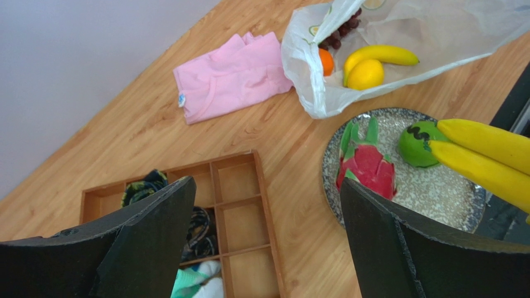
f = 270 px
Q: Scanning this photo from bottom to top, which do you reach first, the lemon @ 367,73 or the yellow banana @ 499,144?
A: the yellow banana
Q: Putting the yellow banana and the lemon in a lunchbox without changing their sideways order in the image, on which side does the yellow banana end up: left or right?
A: right
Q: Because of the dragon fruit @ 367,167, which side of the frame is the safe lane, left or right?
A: left
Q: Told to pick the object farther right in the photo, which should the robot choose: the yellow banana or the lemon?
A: the yellow banana
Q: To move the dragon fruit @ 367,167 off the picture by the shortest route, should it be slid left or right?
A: right
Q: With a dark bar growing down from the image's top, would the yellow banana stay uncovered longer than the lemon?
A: yes
